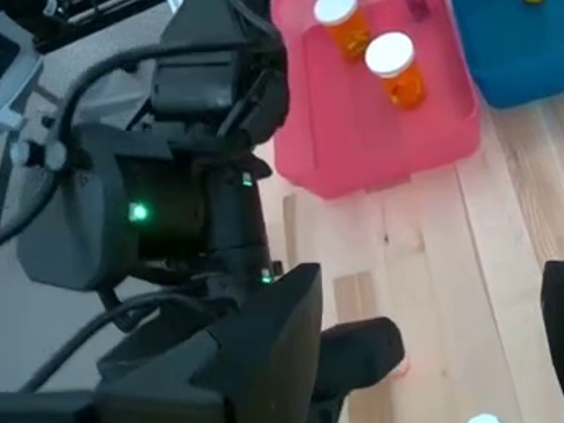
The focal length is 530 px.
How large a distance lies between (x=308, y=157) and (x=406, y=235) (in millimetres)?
135

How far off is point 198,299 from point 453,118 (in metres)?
0.32

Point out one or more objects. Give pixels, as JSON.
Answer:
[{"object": "red bin", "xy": [344, 159]}]

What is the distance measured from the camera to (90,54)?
2.32m

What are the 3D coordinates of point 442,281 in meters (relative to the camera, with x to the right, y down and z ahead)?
(0.136, 0.060, 0.436)

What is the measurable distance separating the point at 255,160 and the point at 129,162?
0.277 ft

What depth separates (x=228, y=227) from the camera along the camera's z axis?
30.5 cm

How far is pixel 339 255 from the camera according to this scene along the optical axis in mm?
495

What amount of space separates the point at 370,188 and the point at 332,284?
0.326 ft

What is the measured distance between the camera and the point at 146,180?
0.865 ft

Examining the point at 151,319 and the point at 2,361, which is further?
the point at 2,361

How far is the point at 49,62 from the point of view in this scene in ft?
8.10

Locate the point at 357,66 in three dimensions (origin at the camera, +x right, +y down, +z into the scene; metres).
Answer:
(0.084, -0.162, 0.580)

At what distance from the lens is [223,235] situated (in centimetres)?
30.5

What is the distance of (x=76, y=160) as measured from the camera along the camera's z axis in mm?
254

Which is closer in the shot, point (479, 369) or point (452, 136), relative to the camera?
point (479, 369)

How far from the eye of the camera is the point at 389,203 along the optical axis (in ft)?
1.61

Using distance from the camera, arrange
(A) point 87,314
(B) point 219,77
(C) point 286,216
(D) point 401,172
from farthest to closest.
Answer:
(A) point 87,314, (C) point 286,216, (D) point 401,172, (B) point 219,77
